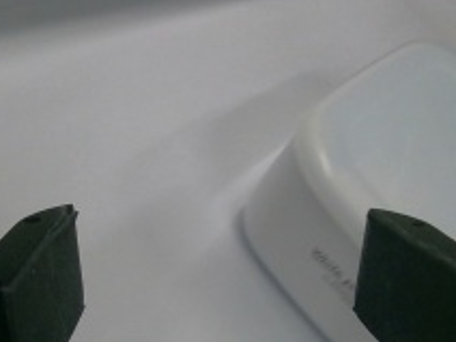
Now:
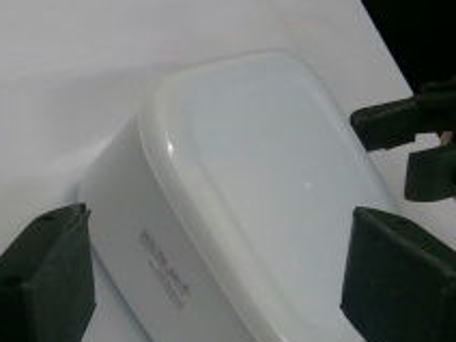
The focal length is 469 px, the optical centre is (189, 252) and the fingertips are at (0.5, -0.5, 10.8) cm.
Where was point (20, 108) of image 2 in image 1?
[184, 152]
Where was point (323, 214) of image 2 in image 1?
out of view
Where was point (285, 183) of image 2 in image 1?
[447, 178]
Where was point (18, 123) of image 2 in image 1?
[184, 166]
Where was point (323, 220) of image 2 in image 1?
out of view
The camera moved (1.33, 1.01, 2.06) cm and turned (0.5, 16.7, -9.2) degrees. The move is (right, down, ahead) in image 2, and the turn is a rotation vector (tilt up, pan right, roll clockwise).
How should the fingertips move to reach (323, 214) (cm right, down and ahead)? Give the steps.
In image 1: out of view, so can't triangulate
Depth by eye ≈ 17.8 cm
Right of the camera = (x - centre x) * depth / focal length = (323 - 189) * 17.8 / 469 = 5.1 cm
Down from the camera = (y - centre y) * depth / focal length = (214 - 252) * 17.8 / 469 = -1.4 cm
Offset = (right, down, depth) - fingertips = (5.1, -1.4, 17.8) - (0.5, -0.5, 10.8) = (4.6, -0.9, 7.0) cm
Between the fingers? no
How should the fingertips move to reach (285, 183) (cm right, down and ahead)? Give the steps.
In image 1: (447, 178)
Lens distortion: small
Corrected for the turn = (447, 178) rotated by (-0.5, -16.7, 9.2) degrees = (297, 217)
Shift in y = 217 - 183 = 34 px
Pixels from centre = 217 - 252 = -35 px
Depth = (focal length * move down - pixels from centre * move ahead) / shift = (469 * 1.01 - (-35) * 2.06) / 34 = (473.69 - (-72.1)) / 34 = 545.79 / 34 = 16.1 cm
Right of the camera = (x - centre x) * depth / focal length = (285 - 189) * 16.1 / 469 = 3.3 cm
Down from the camera = (y - centre y) * depth / focal length = (183 - 252) * 16.1 / 469 = -2.4 cm
Offset = (right, down, depth) - fingertips = (3.3, -2.4, 16.1) - (0.5, -0.5, 10.8) = (2.8, -1.9, 5.3) cm
Between the fingers? no
